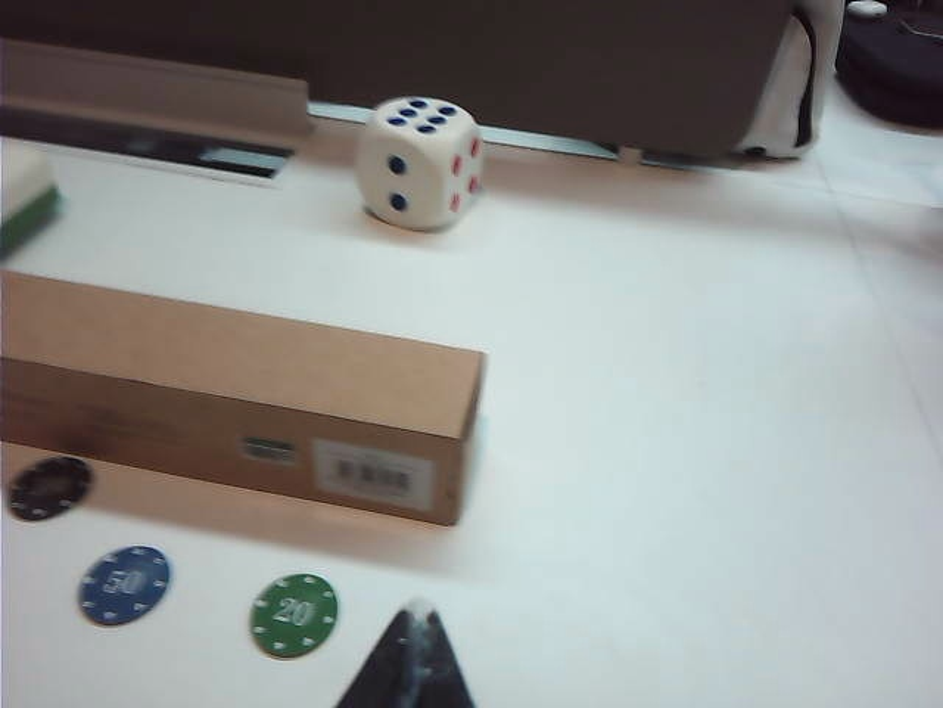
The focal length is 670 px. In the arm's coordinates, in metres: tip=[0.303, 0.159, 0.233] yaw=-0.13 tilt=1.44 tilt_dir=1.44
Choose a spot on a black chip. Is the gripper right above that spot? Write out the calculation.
Black chip: at (49, 487)
Where the gripper would land: below the image
Error right in the image ≈ -0.207 m
Error up in the image ≈ 0.169 m
Image right, in the arm's axes = (cos(yaw), sin(yaw)) = (cos(-0.13), sin(-0.13)) = (0.992, -0.130)
Image up, in the arm's axes = (-sin(yaw), cos(yaw)) = (0.130, 0.992)
Move = error right * image right + error up * image up = -0.207 * (0.992, -0.130) + 0.169 * (0.130, 0.992) = (-0.183, 0.195) m
New position = tip + move = (0.303, 0.159) + (-0.183, 0.195) = (0.120, 0.354) m
Length of the move = sqrt((-0.183)^2 + 0.195^2) = 0.267 m
Lined up (within 0.02 m)? 0.267 >= 0.02, so no
